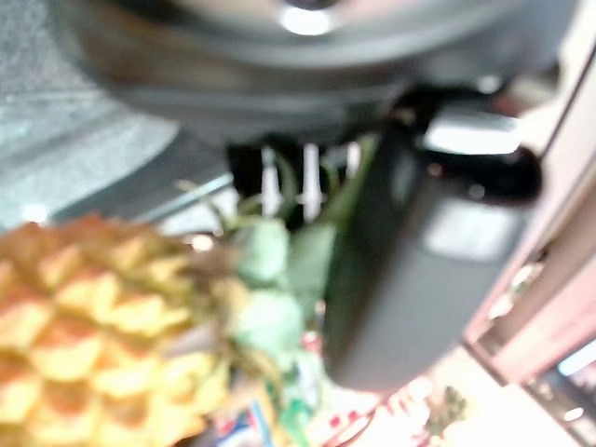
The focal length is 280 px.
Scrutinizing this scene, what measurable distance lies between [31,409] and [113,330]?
3.2cm

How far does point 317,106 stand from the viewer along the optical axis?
5.5 cm

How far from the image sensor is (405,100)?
5.8 cm

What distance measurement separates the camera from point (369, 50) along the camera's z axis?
1.69 inches

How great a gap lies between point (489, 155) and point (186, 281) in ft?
0.342

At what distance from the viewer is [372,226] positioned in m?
0.067

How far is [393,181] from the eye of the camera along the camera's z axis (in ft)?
0.198

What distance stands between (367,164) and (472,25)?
0.118 ft

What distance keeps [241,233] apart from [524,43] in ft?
0.309

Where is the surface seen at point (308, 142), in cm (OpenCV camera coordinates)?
(-0.1, -2.8, 8.6)

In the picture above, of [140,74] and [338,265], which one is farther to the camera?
[338,265]

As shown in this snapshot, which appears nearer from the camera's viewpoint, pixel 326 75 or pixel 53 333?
pixel 326 75

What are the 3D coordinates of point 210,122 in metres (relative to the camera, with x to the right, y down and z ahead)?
(-0.022, -0.024, 0.061)

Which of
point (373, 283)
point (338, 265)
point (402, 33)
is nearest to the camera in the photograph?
point (402, 33)

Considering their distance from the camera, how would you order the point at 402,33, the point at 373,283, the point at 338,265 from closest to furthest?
the point at 402,33, the point at 373,283, the point at 338,265

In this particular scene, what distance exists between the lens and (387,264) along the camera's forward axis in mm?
61

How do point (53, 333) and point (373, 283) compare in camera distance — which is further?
point (53, 333)

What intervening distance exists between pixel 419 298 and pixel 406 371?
0.103ft

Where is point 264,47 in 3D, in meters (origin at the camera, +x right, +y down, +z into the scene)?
(-0.007, -0.027, 0.042)

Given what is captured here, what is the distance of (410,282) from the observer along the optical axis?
60 mm

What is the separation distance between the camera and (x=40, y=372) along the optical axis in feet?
0.300

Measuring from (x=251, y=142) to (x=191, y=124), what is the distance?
2.5cm

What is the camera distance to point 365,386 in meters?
0.088
